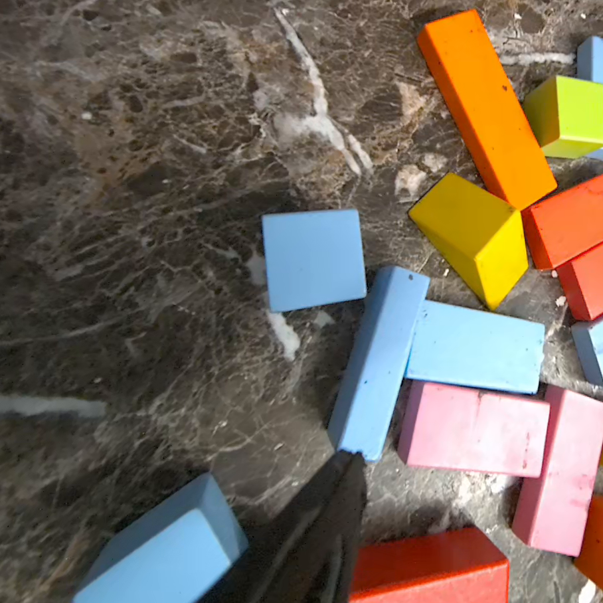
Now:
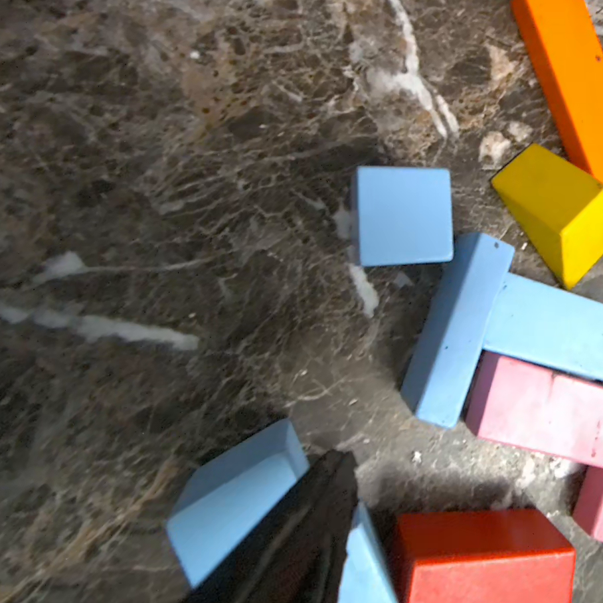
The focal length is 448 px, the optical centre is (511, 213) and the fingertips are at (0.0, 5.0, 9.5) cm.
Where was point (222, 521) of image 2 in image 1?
[133, 588]
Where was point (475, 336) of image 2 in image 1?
[395, 367]
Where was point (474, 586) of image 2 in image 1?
out of view
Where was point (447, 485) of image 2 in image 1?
[382, 515]
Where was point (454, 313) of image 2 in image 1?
[372, 347]
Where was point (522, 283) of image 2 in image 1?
[443, 310]
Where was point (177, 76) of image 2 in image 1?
[68, 139]
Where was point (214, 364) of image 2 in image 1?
[125, 428]
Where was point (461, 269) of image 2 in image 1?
[377, 304]
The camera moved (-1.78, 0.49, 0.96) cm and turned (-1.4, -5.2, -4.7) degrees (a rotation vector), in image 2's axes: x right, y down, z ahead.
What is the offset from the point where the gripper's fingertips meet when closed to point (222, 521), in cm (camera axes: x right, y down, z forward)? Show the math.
Same point in image 1: (133, 588)
Lens distortion: small
Without the rotation = (133, 588) rotated by (1.4, 5.2, 4.7) degrees = (178, 517)
Disparity in x = 178 − 222 = -44 px
Pixels from centre = 178 − 511 = -333 px
Depth = (focal length × move right − pixels from centre × move ahead) / disparity = (448 × (-1.78) − (-333) × 0.96) / (-44) = (-797.44 − (-319.68)) / (-44) = -477.76 / (-44) = 10.9 cm
Right of the camera ≈ -7.1 cm
Down from the camera ≈ 7.1 cm
From the fingertips = (right, down, depth) − fingertips = (-7.1, 7.1, 10.9) − (0.0, 5.0, 9.5) = (-7.1, 2.1, 1.4) cm
If I closed now, would that point be between the fingertips? no
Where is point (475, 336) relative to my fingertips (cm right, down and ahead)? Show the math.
Same point in image 1: (395, 367)
Lens distortion: small
Without the rotation = (395, 367) rotated by (1.4, 5.2, 4.7) degrees = (427, 344)
Disparity in x = 427 − 475 = -48 px
Pixels from centre = 427 − 511 = -84 px
Depth = (focal length × move right − pixels from centre × move ahead) / disparity = (448 × (-1.78) − (-84) × 0.96) / (-48) = (-797.44 − (-80.64)) / (-48) = -716.8 / (-48) = 14.9 cm
Right of the camera ≈ -1.2 cm
Down from the camera ≈ 3.8 cm
From the fingertips = (right, down, depth) − fingertips = (-1.2, 3.8, 14.9) − (0.0, 5.0, 9.5) = (-1.2, -1.2, 5.4) cm
If I closed now, would that point be between the fingertips? no
